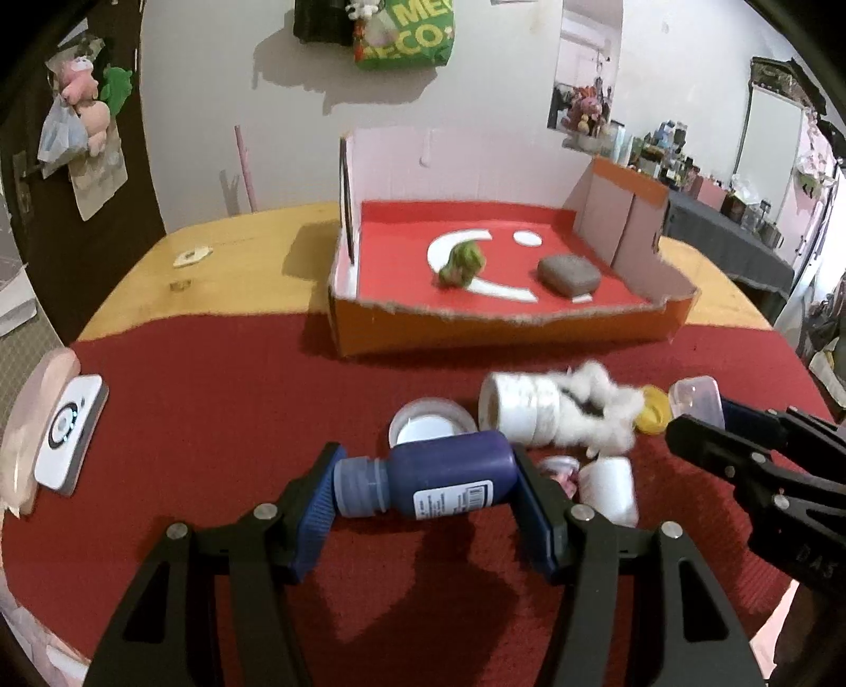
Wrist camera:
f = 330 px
**Question:** If you counted objects on each side of the photo's vertical midline, which side's count, left or right, would include the grey case at x=569, y=274?
**Answer:** right

**Question:** If you sort the green plush toy at x=461, y=263 and the yellow cap at x=656, y=415 by negative x ascending, which is at index 0, the green plush toy at x=461, y=263 or the yellow cap at x=656, y=415?
**Answer:** the yellow cap

**Question:** Tallying items from right to left across the image, does the white tape roll get tallied before the yellow cap at x=656, y=415?
**Answer:** no

